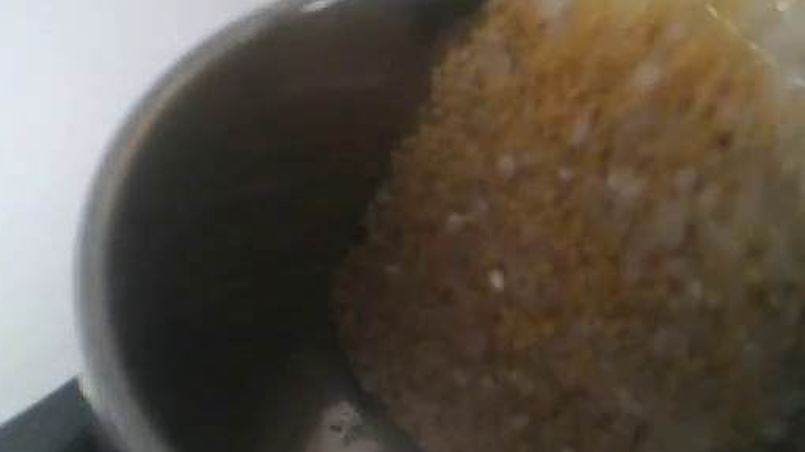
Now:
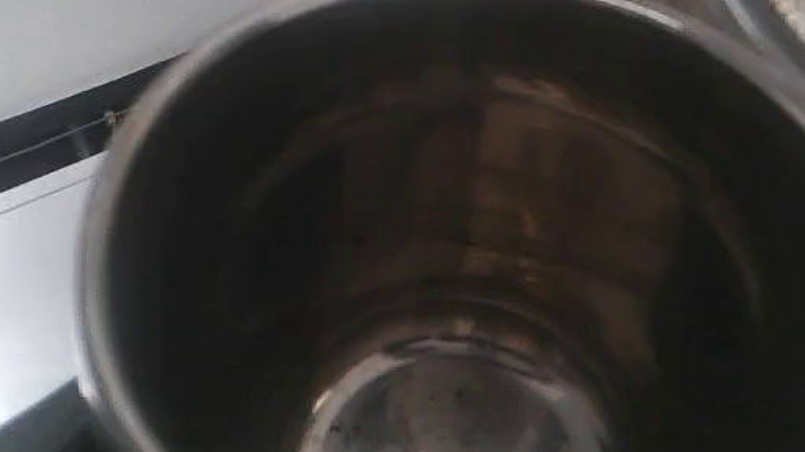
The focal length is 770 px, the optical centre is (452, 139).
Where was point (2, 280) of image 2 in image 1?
out of view
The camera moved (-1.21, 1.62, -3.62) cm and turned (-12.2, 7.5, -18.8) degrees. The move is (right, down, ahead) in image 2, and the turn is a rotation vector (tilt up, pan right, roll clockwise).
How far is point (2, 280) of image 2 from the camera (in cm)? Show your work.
Match in image 1: out of view, so can't triangulate
Depth by eye ≈ 87.9 cm
